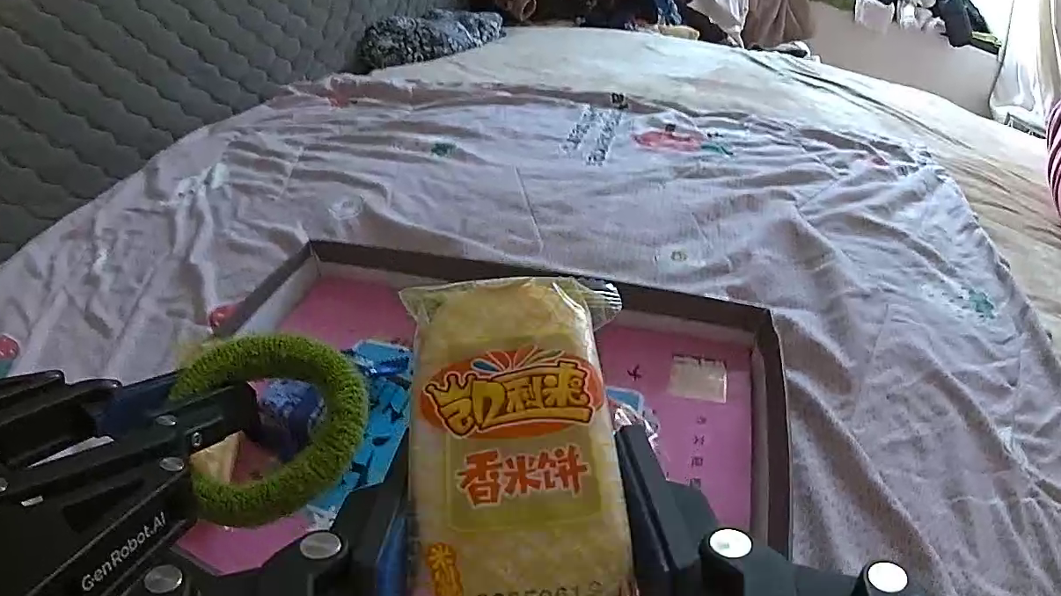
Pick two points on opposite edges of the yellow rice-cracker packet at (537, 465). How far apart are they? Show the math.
Real size ~ 3.8 cm
Edge pixels: (410, 469), (617, 463)
Size in the image = sqrt((617 - 410)**2 + (469 - 463)**2) = 207 px
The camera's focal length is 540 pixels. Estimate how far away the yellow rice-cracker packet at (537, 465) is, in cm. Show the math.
Depth = focal length * real size / size in the image = 540 * 3.8 / 207 = 9.9 cm
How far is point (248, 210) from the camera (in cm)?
45.5
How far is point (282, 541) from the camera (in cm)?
20.8
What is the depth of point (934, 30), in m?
1.737
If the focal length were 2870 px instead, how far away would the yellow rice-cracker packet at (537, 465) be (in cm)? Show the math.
Depth = focal length * real size / size in the image = 2870 * 3.8 / 207 = 52.7 cm
